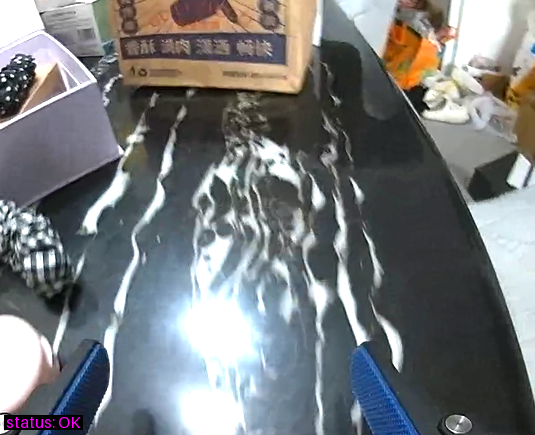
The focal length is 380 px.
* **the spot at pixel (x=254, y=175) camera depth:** 225 millimeters.
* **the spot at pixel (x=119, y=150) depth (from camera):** 243 millimeters.
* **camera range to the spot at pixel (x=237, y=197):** 212 millimeters.
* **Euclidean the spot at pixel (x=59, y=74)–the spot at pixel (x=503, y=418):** 396 millimeters.
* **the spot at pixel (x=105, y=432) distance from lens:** 123 millimeters.
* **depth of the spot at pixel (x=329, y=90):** 299 millimeters.
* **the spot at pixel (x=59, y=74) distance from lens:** 293 millimeters.
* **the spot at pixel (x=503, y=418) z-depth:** 122 millimeters.
